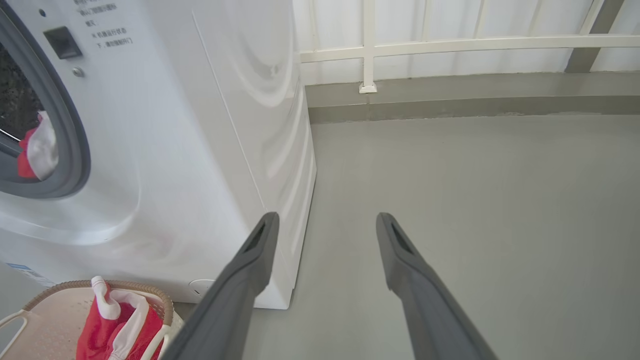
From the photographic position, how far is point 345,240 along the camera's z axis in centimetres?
57.0

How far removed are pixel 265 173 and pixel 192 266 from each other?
0.592ft

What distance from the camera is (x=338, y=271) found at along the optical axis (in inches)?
20.29

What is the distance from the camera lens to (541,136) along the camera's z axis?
75.9 cm

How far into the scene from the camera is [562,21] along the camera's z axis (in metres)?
0.830

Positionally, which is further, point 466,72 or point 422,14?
point 466,72

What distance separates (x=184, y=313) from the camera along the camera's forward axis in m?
0.463

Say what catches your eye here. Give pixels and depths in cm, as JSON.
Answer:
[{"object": "low grey kerb", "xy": [450, 100], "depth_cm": 87.7}, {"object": "white railing", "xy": [450, 45], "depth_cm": 87.6}, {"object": "basket", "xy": [55, 287], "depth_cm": 40.4}]

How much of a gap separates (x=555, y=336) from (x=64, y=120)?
0.716m

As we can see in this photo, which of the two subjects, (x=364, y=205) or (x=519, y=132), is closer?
(x=364, y=205)

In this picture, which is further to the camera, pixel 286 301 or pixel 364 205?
pixel 364 205

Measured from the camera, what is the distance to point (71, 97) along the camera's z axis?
219mm

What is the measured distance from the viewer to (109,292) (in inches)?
14.91

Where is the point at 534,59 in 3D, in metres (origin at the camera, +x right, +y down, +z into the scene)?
(0.870, -0.491, 0.958)

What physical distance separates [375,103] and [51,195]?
885 millimetres

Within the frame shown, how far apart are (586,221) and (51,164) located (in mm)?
970

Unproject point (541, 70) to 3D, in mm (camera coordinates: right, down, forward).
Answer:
(917, -453, 974)

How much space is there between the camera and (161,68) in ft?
0.565
